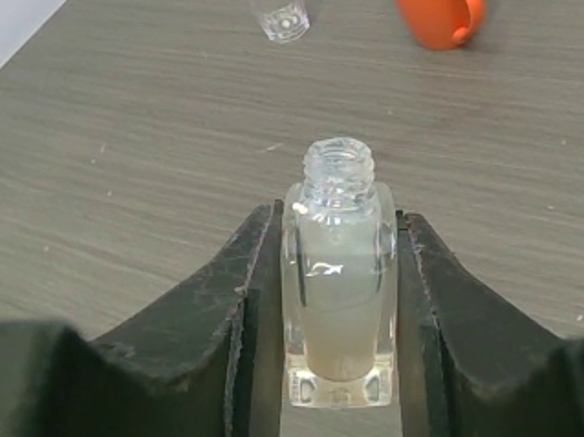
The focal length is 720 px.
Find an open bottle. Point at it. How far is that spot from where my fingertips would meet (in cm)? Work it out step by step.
Where the fingertips would meet: at (344, 228), depth ≈ 14.9 cm
Open bottle: at (341, 309), depth ≈ 12.7 cm
Forward = object depth − fingertip depth = 12.7 − 14.9 = -2.2 cm
Right of the fingertips ≈ 0.0 cm
Down from the fingertips ≈ 1.2 cm
Straight-line distance = √(forward² + right² + down²) = √((-2.2)² + 0.0² + 1.2²) = 2.5 cm
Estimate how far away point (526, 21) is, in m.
0.674
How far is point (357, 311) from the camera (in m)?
0.128
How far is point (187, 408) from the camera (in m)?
0.058
